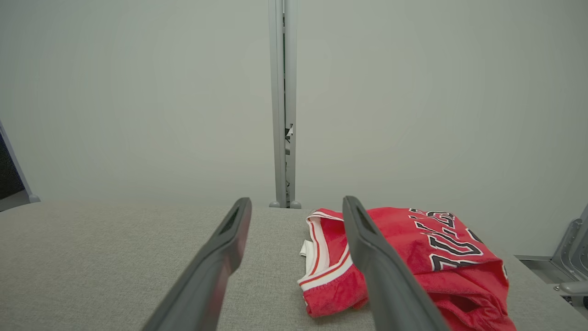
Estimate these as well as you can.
Can you tell how far pixel <186, 31> is from the camera?
Options: 60.0 centimetres | 12.9 centimetres | 27.8 centimetres
60.0 centimetres
I'd like to know the distance between pixel <186, 31> and pixel <343, 32>.
Options: 42.1 centimetres | 19.7 centimetres
42.1 centimetres
Tell me: pixel <218, 138> or pixel <343, 32>, which is nearer the camera?
Options: pixel <218, 138> | pixel <343, 32>
pixel <343, 32>
Find out if pixel <527, 199> is farther than 36 centimetres from the camera
Options: Yes | No
Yes
Is pixel <376, 297> located more distant from the camera compared to pixel <61, 155>?
Options: No | Yes
No
